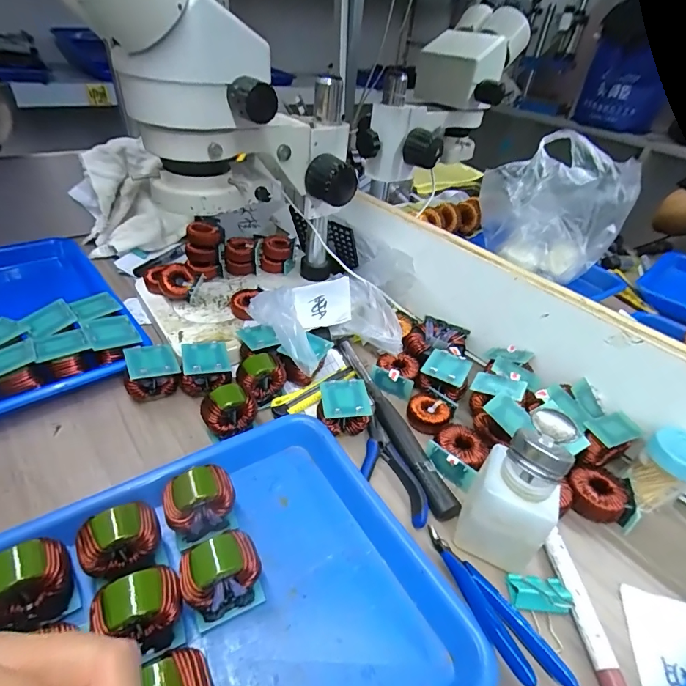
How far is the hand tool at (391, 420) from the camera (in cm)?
42.3
